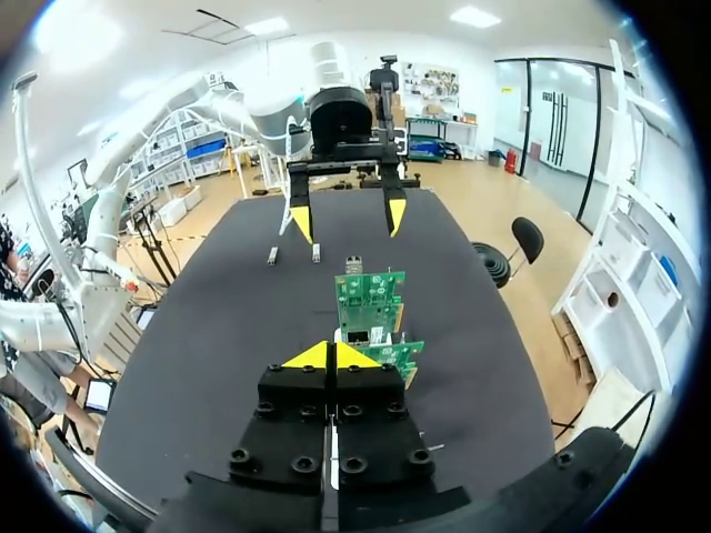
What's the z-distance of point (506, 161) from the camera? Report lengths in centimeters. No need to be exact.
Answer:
314 centimeters
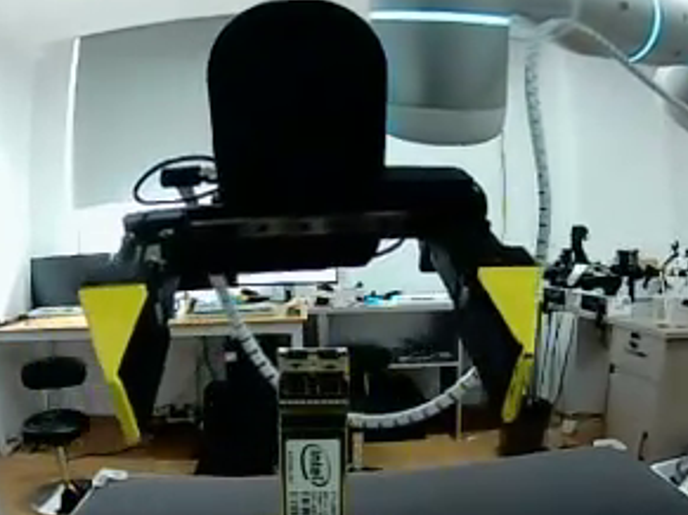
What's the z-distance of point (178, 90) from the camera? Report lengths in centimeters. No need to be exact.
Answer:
285 centimeters
